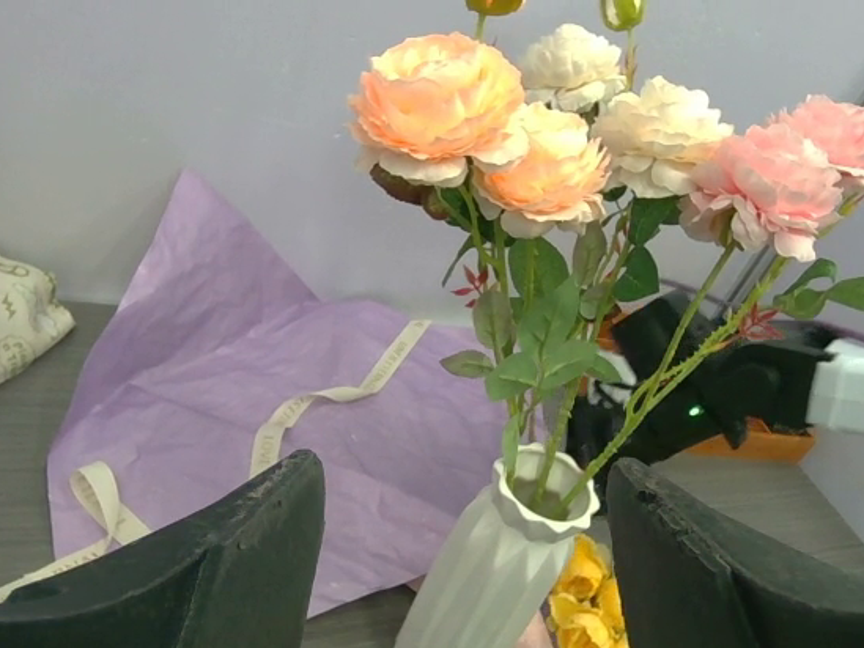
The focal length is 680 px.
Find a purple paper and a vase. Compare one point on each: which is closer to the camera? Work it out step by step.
Purple paper: pixel (225, 342), depth ≈ 76.7 cm
Vase: pixel (499, 565), depth ≈ 42.5 cm
Depths: 42.5 < 76.7
Answer: vase
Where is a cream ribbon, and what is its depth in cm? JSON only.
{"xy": [92, 480], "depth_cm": 56.0}
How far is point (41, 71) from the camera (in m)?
0.61
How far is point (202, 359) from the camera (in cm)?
73.9
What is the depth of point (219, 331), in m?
0.76
